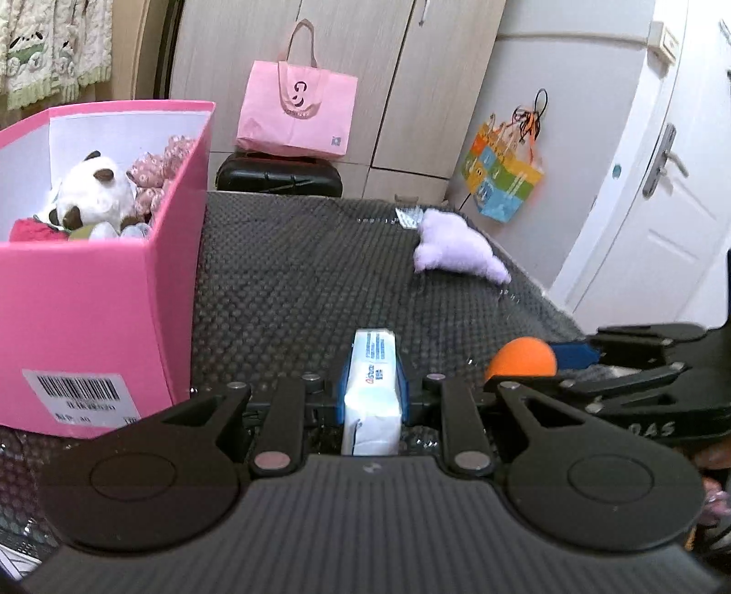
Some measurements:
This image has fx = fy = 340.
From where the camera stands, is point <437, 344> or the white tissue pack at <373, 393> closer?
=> The white tissue pack at <373, 393> is in front.
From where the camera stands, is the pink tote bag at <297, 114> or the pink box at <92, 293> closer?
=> The pink box is in front.
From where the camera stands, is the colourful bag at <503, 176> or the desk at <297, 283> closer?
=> The desk is in front.
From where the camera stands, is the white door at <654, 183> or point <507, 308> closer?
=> Point <507, 308> is in front.
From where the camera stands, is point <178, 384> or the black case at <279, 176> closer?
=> Point <178, 384> is in front.
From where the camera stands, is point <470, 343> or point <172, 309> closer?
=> Point <172, 309> is in front.
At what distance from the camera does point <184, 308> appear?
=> I'd estimate 15.5 centimeters.
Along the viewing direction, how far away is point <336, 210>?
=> About 39.5 centimeters.
